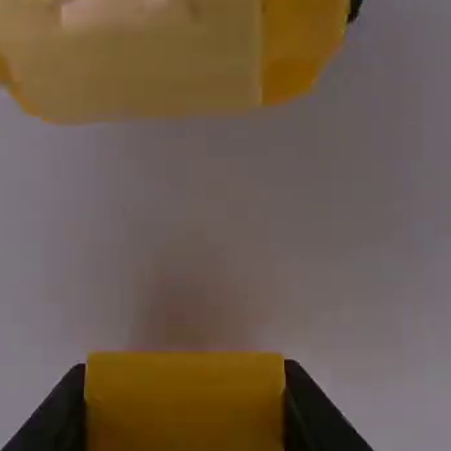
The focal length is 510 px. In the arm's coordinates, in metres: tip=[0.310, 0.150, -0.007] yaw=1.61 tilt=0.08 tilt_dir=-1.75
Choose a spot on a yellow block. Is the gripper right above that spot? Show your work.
Yellow block: pixel (178, 420)
Spot straight below the gripper: (191, 392)
Gap right in the picture ≈ -0.001 m
Gap up in the picture ≈ 0.007 m (as if seen from straight overhead; perspective puts the point's pixel below the landing spot)
Picture right, in the arm's axes = (cos(yaw), sin(yaw)) = (cos(1.61), sin(1.61)) = (-0.039, 0.999)
Picture up, in the arm's axes = (-sin(yaw), cos(yaw)) = (-0.999, -0.039)
Move = gap right · picture right + gap up · picture up = -0.001 · (-0.039, 0.999) + 0.007 · (-0.999, -0.039) = (-0.007, -0.001) m
Goal = tip + move = (0.310, 0.150) + (-0.007, -0.001) = (0.303, 0.149) m
Distance to move = √((-0.007)² + (-0.001)²) = 0.007 m
Lined up (within 0.02 m)? 0.007 < 0.02, so yes
